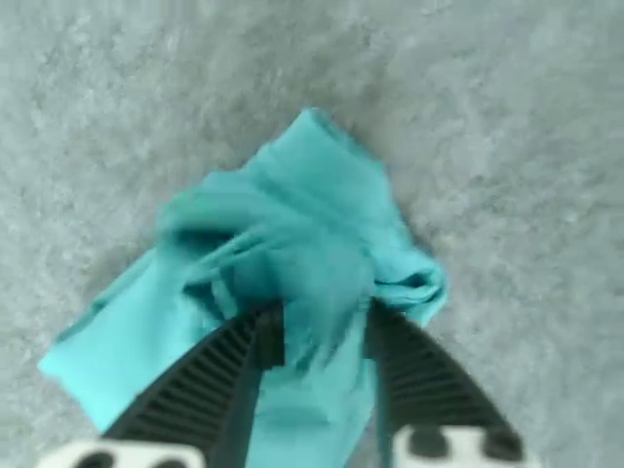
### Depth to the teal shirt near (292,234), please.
14 cm

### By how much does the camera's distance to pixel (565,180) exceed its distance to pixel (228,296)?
5 cm

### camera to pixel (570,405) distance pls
19 cm

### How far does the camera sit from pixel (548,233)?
19 cm

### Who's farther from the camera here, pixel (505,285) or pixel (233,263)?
pixel (505,285)

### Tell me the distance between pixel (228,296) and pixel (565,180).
15 cm

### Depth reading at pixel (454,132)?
19 cm

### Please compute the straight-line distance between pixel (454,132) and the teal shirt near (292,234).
9 cm

